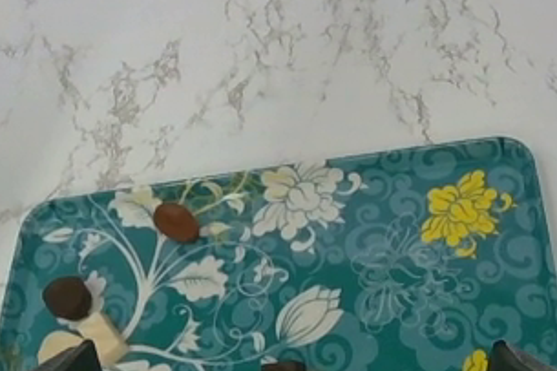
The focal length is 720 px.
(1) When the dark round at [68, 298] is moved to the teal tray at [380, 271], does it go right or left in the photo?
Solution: Right
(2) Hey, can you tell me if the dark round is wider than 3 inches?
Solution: No
